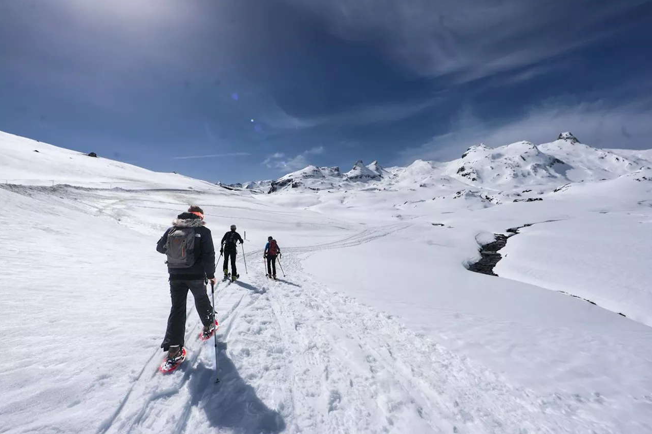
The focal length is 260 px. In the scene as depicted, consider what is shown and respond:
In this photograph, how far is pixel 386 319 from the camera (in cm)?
864

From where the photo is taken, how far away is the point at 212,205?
160 feet

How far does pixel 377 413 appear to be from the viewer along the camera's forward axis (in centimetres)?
430

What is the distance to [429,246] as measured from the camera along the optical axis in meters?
33.7

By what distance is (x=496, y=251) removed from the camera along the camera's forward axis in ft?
112

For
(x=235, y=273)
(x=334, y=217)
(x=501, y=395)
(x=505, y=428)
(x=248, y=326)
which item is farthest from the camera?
(x=334, y=217)

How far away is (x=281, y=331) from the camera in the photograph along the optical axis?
6.81 meters

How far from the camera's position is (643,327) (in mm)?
10179

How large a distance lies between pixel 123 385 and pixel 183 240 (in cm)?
239

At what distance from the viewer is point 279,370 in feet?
16.8

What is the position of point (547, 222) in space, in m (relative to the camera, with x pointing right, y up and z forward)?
(46.95, -1.44, 54.66)

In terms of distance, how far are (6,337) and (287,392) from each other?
493 centimetres

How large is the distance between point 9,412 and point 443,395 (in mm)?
6446

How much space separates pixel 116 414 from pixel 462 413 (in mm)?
5443

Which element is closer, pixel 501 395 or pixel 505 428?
pixel 505 428

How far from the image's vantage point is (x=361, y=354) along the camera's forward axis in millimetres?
6080

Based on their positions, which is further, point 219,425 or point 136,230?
point 136,230

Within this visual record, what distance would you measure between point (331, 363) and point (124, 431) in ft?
11.7

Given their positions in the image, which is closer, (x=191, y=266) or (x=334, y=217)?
(x=191, y=266)

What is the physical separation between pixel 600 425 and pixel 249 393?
6119 mm

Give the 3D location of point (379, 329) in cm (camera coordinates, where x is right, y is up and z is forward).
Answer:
(161, -343, 775)

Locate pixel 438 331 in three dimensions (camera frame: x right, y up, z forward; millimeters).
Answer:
(3399, -3520, 7819)

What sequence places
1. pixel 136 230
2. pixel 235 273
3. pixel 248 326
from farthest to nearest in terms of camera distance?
pixel 136 230 → pixel 235 273 → pixel 248 326
